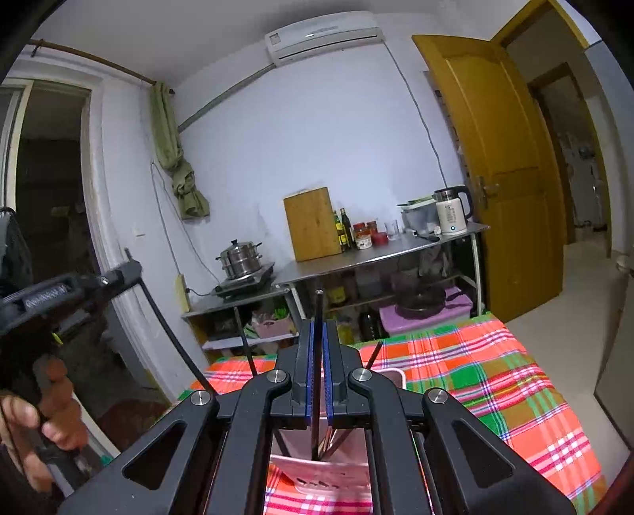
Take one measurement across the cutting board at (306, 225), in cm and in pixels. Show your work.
True size: about 30.3 cm
Edge pixels: (289, 229), (333, 220)
Apparent size = sqrt((333 - 289)^2 + (229 - 220)^2) = 45 px
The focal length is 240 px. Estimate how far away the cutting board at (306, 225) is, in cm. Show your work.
Depth = focal length * true size / apparent size = 240 * 30.3 / 45 = 161.6 cm
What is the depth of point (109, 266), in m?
0.96
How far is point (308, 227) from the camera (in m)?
1.57
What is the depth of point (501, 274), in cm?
115.7
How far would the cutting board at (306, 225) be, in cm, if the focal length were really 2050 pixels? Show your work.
Depth = focal length * true size / apparent size = 2050 * 30.3 / 45 = 1380.3 cm
